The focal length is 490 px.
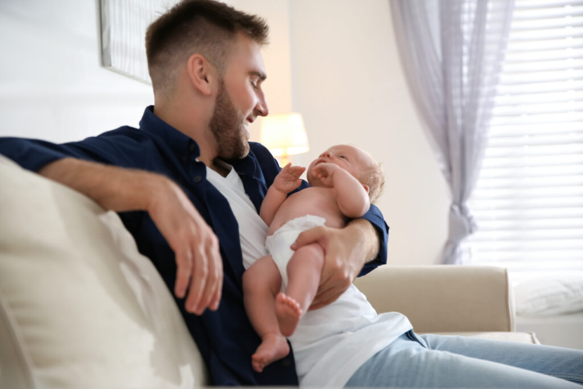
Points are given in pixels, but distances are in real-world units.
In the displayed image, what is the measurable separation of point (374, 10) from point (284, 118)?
1526 mm

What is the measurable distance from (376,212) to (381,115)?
9.51ft

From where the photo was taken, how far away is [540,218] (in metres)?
3.93

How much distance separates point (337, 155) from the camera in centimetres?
161

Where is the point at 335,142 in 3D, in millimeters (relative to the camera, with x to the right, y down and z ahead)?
(388, -460, 4305)

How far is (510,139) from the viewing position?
3.98m

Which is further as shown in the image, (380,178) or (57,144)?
(380,178)

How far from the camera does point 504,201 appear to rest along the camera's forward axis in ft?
13.1

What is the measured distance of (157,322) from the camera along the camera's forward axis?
868 mm

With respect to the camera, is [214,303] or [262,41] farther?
[262,41]

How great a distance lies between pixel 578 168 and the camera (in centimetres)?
387

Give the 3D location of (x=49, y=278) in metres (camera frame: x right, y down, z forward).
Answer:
(-0.34, 0.12, 0.69)

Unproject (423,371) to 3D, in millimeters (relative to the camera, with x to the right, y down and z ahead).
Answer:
(276, 369, 1021)

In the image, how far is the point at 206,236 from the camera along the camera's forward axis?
816 millimetres

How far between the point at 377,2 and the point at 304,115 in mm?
1137

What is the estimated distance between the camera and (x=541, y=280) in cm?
308

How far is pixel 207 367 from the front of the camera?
1029 millimetres

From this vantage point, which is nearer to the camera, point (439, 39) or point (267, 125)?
point (267, 125)

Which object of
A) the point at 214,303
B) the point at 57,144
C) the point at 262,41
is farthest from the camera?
the point at 262,41

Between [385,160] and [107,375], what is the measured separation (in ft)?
12.1

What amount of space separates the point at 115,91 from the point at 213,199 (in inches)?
52.1

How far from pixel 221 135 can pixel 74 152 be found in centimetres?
49

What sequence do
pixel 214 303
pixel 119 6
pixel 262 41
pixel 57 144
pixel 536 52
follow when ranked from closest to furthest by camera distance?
pixel 214 303
pixel 57 144
pixel 262 41
pixel 119 6
pixel 536 52
